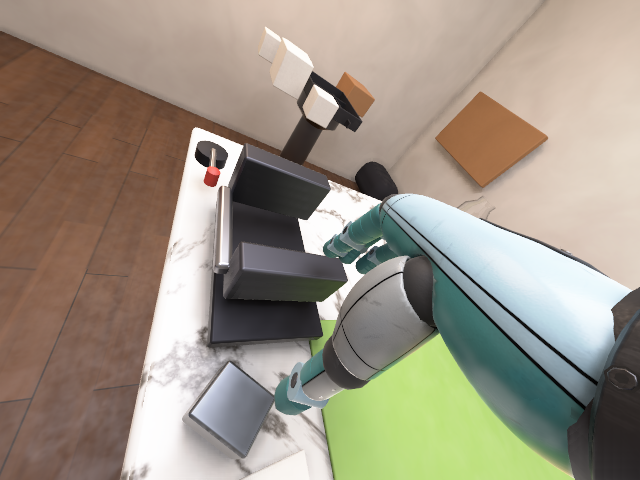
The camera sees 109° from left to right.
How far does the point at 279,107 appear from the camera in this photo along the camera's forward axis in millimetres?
1885

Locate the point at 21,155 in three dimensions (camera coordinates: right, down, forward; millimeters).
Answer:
(-1228, -348, 947)

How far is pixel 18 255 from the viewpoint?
76.1 cm

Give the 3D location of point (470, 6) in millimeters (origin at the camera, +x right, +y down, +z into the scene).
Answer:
(1066, -1653, 1630)

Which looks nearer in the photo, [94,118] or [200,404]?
[200,404]

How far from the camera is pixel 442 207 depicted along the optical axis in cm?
10.0

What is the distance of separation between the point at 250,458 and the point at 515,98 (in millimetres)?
2519

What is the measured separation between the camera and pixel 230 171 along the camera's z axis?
0.444m

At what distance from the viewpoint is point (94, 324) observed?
76.1 centimetres

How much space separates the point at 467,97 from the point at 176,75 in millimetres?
2353

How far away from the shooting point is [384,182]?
7.639ft

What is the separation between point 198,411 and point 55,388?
82.8 cm

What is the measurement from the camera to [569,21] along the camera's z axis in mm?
1560

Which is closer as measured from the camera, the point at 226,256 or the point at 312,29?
the point at 226,256

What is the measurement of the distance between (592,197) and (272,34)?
1.950m

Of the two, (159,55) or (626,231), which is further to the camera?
(159,55)

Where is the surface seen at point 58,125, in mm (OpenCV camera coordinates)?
(-1266, -554, 1115)

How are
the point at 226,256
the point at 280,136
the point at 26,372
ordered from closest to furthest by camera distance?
the point at 226,256 < the point at 26,372 < the point at 280,136

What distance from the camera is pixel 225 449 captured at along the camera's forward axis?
0.193 m

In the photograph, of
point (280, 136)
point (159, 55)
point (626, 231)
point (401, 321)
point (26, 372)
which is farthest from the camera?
point (280, 136)

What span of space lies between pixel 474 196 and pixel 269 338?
6.930ft

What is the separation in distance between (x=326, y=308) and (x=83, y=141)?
60.06 inches

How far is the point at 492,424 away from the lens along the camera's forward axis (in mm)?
406
